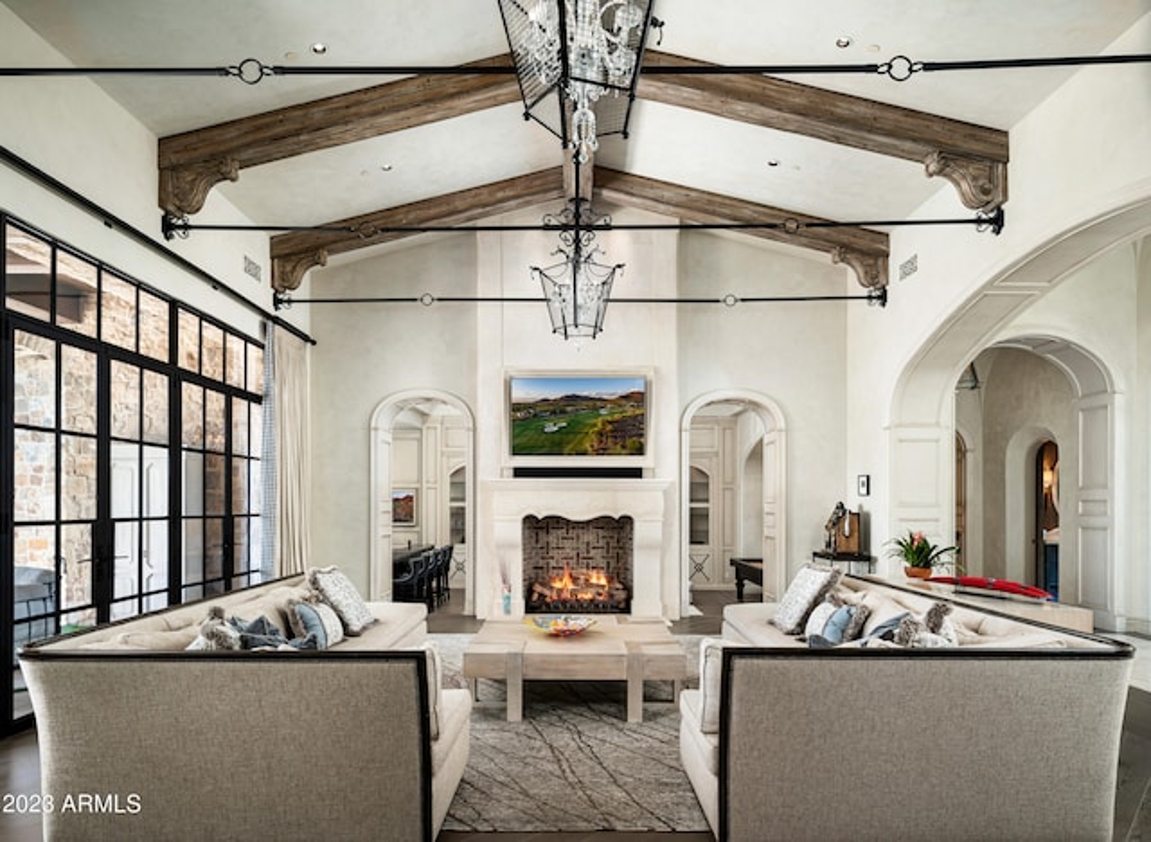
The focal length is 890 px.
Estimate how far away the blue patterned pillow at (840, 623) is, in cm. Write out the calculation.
Opposite edges: (844, 605), (832, 645)
True span ≈ 24.4 cm
Apparent span = √((844 − 832)² + (645 − 605)²) = 42 px
Depth = focal length × true span ÷ apparent span = 890 × 24.4 ÷ 42 = 517.0 cm
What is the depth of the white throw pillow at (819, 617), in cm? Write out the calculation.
Opposite edges: (829, 601), (806, 638)
True span ≈ 28.5 cm
Apparent span = √((829 − 806)² + (638 − 601)²) = 44 px
Depth = focal length × true span ÷ apparent span = 890 × 28.5 ÷ 44 = 576.5 cm
